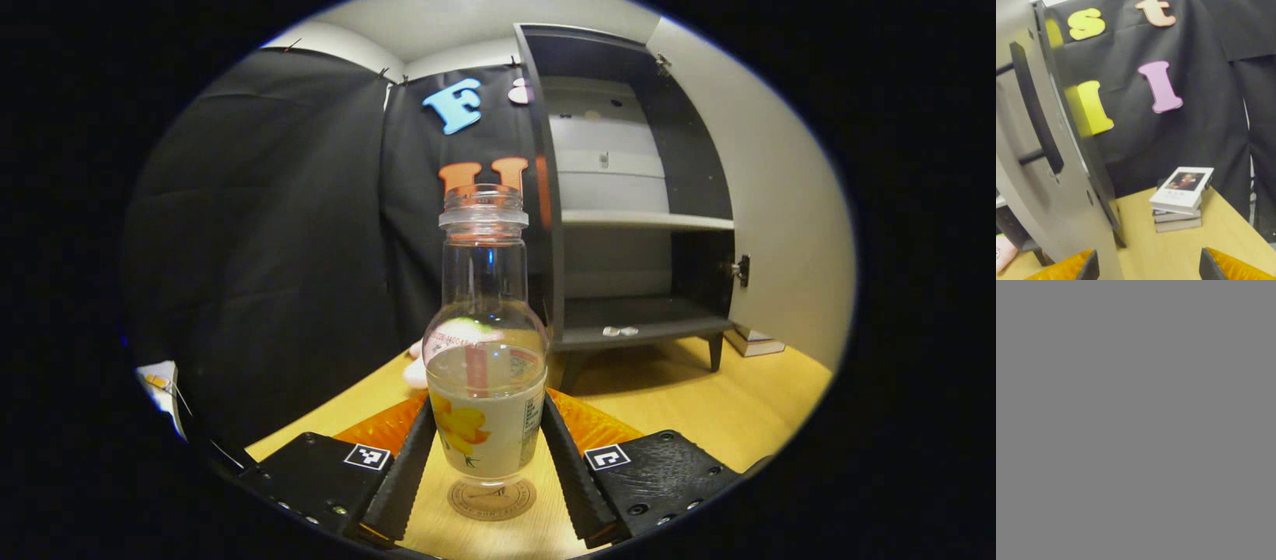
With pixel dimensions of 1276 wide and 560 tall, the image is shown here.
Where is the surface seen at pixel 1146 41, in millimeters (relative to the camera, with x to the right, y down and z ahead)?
(34, -432, 664)

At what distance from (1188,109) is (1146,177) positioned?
1.079 feet

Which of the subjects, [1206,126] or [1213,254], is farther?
[1206,126]

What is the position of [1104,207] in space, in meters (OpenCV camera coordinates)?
(-0.077, 0.176, 0.434)

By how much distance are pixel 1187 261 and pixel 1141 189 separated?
401 mm

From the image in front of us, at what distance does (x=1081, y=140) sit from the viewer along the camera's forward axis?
0.40m

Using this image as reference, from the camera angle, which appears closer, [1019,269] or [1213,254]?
[1213,254]

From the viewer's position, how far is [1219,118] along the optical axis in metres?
0.71

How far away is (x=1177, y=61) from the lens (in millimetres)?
667

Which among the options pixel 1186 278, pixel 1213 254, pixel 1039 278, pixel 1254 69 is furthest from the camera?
pixel 1254 69

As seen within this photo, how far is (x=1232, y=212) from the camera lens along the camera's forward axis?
0.50 meters

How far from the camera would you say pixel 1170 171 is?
0.75 meters

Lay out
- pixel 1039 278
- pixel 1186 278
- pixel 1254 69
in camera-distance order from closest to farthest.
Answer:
1. pixel 1039 278
2. pixel 1186 278
3. pixel 1254 69

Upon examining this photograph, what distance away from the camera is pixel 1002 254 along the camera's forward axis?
433mm

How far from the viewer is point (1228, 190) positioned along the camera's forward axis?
2.546ft

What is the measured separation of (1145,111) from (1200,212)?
426 mm

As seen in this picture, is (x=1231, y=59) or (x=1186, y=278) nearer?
(x=1186, y=278)

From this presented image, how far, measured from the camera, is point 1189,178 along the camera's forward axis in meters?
0.58

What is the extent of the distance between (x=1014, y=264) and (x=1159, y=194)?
59.5 centimetres

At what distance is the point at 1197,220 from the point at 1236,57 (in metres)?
0.67

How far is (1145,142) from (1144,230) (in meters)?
0.35

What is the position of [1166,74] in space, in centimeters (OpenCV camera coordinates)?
(10.6, -27.5, 68.1)

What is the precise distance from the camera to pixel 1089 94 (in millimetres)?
684
